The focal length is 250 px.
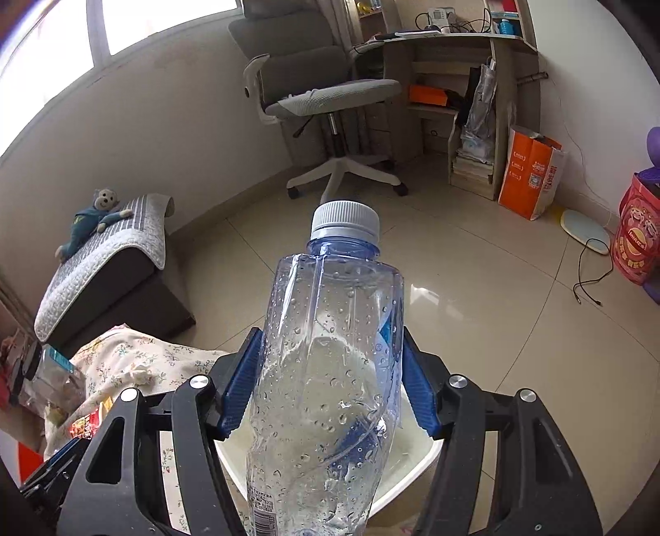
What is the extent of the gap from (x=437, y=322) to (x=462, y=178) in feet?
2.42

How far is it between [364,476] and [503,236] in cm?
91.9

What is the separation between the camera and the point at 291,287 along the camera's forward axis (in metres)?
0.09

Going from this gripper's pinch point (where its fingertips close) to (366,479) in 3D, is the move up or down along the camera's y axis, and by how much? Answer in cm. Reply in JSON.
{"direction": "down", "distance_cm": 4.5}

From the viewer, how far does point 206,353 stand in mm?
446

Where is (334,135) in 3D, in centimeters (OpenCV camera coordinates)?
(1.9, -60.0, 103.3)

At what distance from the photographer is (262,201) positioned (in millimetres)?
1288

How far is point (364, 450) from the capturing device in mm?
75

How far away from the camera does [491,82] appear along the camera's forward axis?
1.835 ft

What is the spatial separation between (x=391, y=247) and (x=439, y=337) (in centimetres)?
35.9

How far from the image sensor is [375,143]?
1.28 meters

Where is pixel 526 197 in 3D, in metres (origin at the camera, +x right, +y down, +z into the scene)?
(0.754, -0.278, 0.736)

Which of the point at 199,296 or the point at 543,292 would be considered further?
the point at 199,296

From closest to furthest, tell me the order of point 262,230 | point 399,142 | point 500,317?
point 500,317 < point 262,230 < point 399,142

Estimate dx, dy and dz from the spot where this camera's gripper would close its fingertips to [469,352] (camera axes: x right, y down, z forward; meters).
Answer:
(0.325, 0.158, 0.381)

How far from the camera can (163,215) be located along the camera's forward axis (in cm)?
85.5

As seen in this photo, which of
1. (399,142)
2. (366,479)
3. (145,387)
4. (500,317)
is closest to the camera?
(366,479)

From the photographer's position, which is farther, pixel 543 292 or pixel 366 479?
pixel 543 292

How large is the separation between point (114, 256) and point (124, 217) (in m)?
0.21

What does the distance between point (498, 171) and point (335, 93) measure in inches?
27.57

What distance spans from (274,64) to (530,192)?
1.14m

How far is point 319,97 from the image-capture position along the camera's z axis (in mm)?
669

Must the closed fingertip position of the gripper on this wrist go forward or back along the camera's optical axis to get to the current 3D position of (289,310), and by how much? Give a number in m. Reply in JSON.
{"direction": "back", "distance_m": 0.039}

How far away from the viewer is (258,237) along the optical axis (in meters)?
1.04

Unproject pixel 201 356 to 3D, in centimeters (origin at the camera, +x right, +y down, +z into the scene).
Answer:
(-24.7, 16.6, 42.5)

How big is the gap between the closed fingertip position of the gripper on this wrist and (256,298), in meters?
0.70

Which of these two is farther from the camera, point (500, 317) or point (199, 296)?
point (199, 296)
